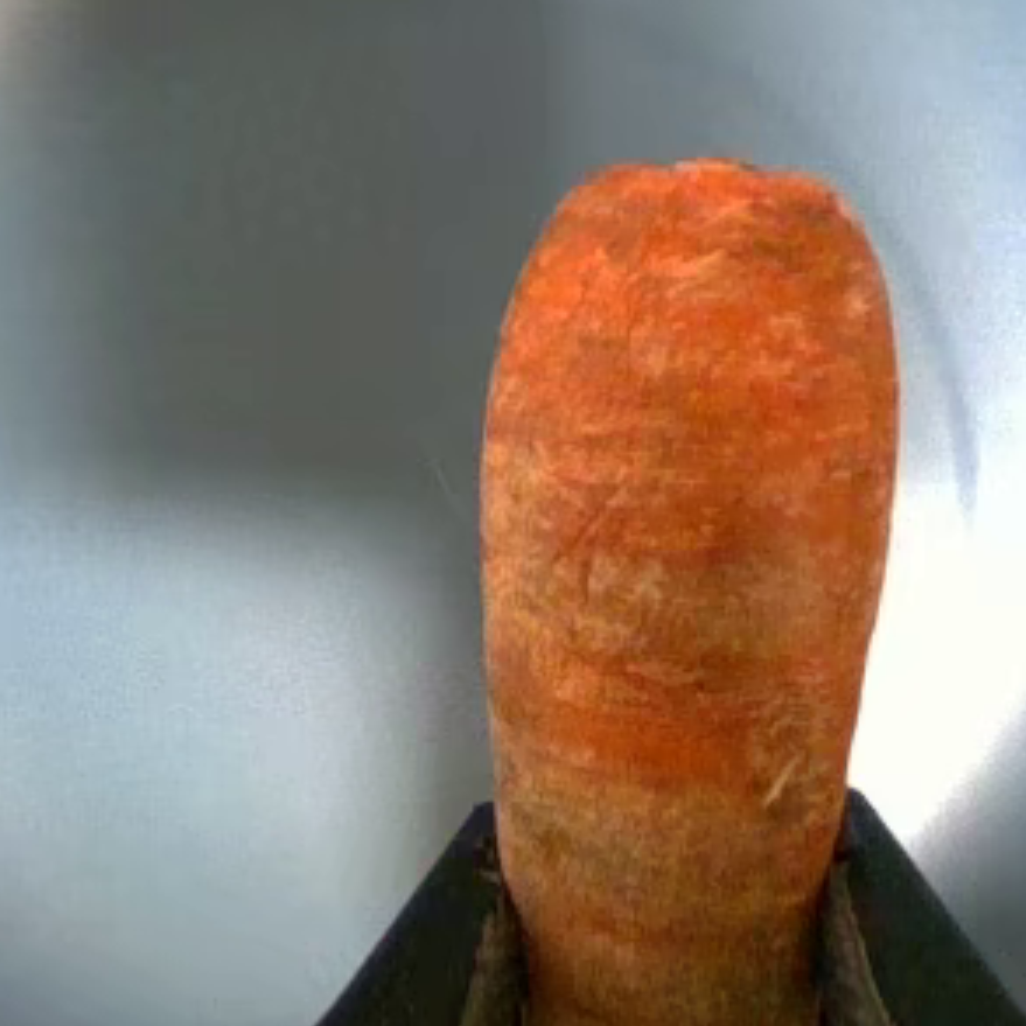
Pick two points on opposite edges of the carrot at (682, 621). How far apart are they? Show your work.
Actual size: about 2.6 cm
Opposite edges: (488, 621), (870, 621)
Size in pixels = 870 - 488 = 382 px
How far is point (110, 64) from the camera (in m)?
0.13
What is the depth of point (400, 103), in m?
0.13
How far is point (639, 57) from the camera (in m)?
0.13
